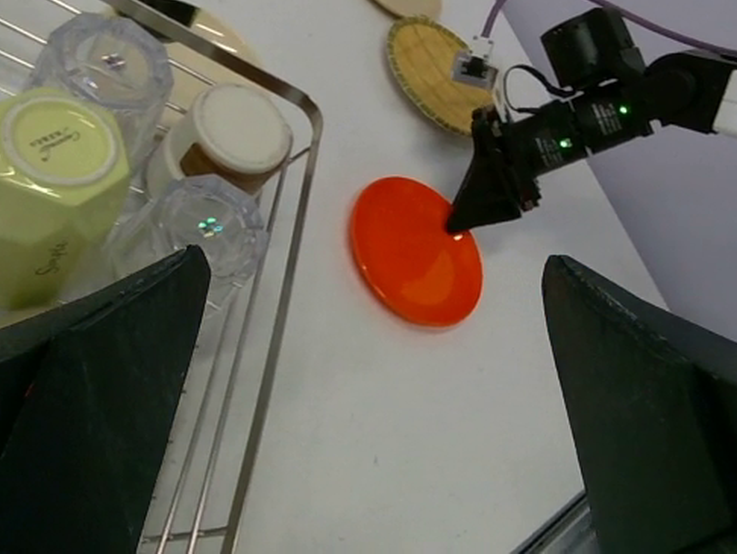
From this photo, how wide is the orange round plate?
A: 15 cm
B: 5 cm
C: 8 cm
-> A
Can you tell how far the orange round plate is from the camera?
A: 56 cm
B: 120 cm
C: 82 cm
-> A
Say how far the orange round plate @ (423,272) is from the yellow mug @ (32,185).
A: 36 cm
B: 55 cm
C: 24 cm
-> A
